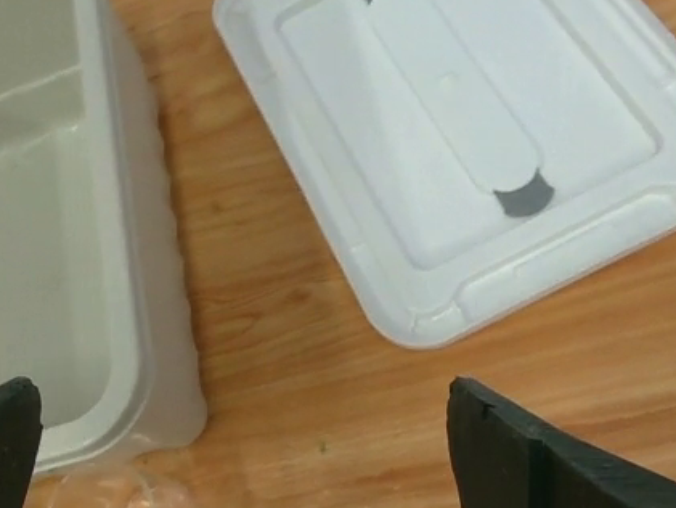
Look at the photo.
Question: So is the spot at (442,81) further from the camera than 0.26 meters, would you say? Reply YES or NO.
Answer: YES

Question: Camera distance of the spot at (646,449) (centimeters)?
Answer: Measured from the camera, the spot at (646,449) is 33.8 centimeters away.

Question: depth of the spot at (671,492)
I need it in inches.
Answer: The spot at (671,492) appears at a camera distance of 3.4 inches.

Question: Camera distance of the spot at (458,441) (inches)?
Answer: The spot at (458,441) appears at a camera distance of 5.5 inches.

